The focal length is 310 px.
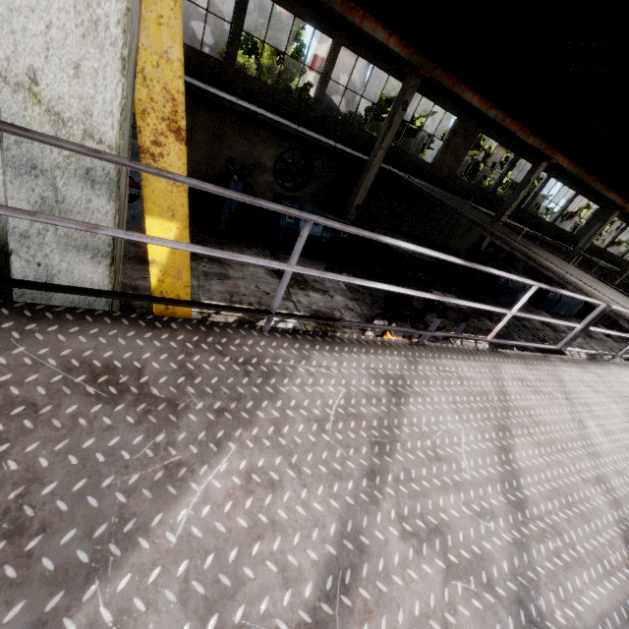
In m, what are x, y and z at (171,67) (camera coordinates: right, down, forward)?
(-0.98, -1.69, 2.15)

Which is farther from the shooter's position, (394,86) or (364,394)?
(394,86)

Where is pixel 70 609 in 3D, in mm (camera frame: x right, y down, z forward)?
(-530, 641, 683)

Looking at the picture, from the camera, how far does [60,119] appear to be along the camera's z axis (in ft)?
3.35

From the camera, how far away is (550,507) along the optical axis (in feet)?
4.90

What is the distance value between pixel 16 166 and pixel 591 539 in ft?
9.06

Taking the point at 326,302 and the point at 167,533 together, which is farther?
the point at 326,302

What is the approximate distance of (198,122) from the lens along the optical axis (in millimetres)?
13852

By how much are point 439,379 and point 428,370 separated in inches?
3.5

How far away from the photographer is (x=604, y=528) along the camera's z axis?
1.53m

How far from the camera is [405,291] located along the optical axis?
184cm

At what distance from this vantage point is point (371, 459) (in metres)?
1.31

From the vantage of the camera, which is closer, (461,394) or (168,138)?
(461,394)

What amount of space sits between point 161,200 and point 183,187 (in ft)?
0.66

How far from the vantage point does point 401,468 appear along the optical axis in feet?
4.37

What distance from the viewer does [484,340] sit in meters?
2.48

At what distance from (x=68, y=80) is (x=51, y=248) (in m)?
0.61

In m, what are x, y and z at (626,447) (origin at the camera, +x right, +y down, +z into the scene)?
(2.25, 0.96, 2.26)

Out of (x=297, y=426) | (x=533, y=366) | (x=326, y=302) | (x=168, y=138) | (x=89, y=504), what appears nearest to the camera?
(x=89, y=504)

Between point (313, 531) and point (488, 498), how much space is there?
87 centimetres

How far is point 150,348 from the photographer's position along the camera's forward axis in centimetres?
132

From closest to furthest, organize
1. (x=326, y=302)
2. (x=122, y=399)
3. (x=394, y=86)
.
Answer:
(x=122, y=399)
(x=326, y=302)
(x=394, y=86)

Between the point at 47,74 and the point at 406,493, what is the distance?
187cm
